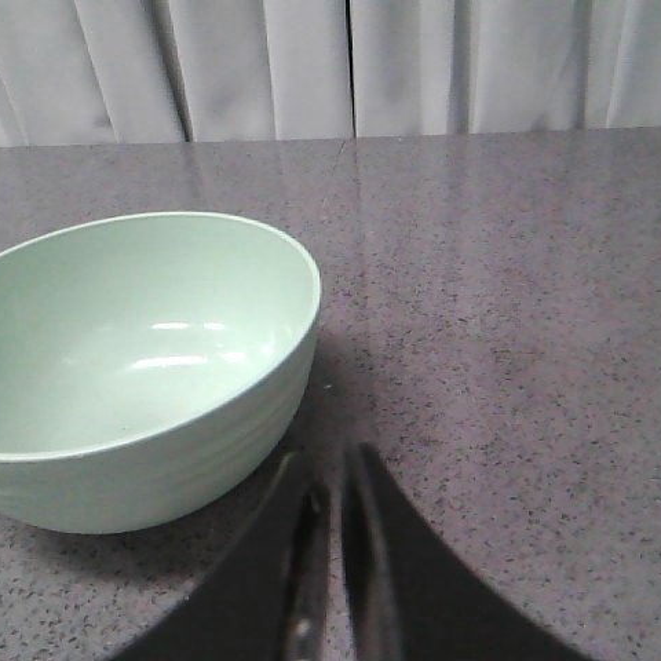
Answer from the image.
the bowl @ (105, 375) separation from fingertips (millimeters) = 309
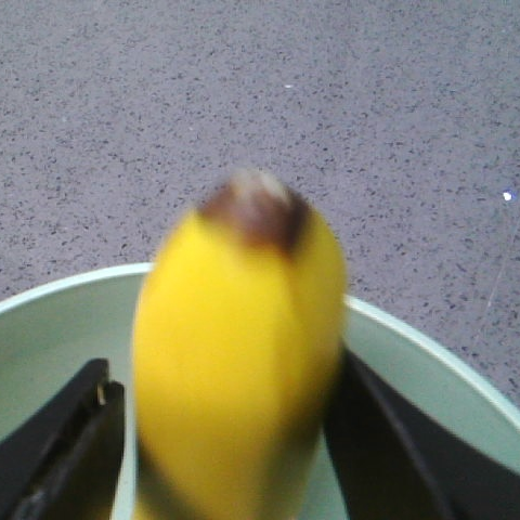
the banana separation from fingertips (millimeters) = 33
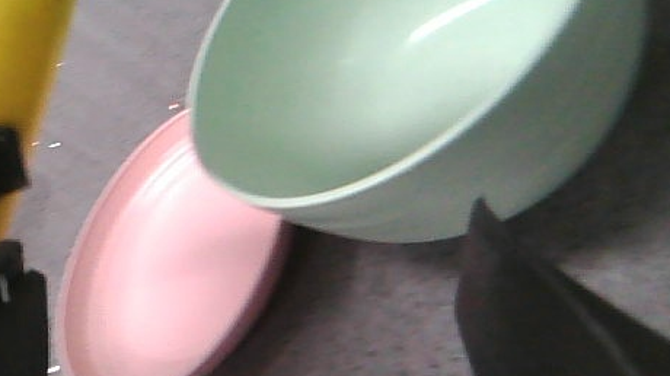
the bowl @ (423, 51) separation from fingertips (millimeters) = 271
